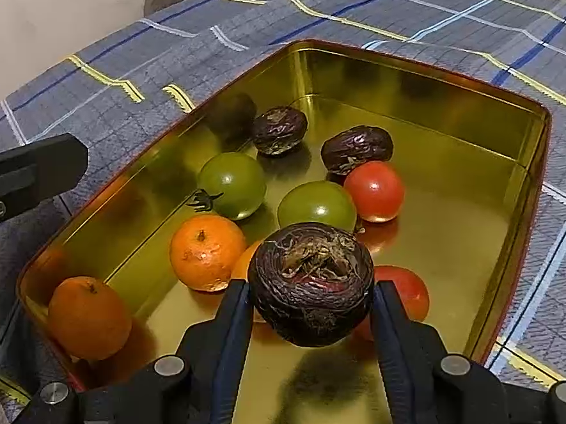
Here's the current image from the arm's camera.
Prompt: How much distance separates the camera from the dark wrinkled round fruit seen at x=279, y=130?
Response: 234 millimetres, roughly.

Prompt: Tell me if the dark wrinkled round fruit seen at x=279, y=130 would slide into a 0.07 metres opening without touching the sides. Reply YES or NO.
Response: YES

